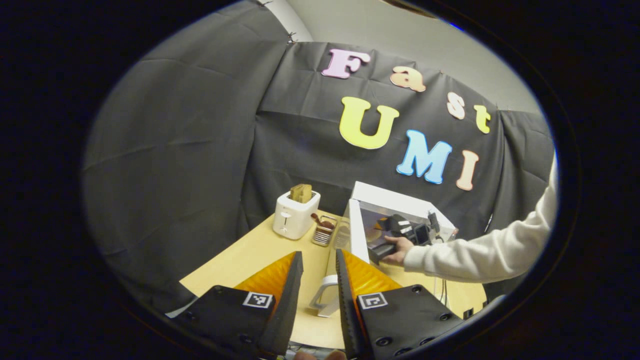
> Would you say the point at (369,135) lies more than 400 mm from where the camera is?
yes
> In this picture, how far from the camera is the point at (405,189), in mm?
909 mm
> Estimate depth: the point at (430,104). Give it in mm.
753 mm
> Which is farther away in this picture, the point at (356,233) or the point at (297,105)?
the point at (297,105)
> Has the point at (258,248) got more than 300 mm of space between it and the camera?
yes
> Estimate how far from the lens the point at (294,198) is. Give it in mm.
630 mm
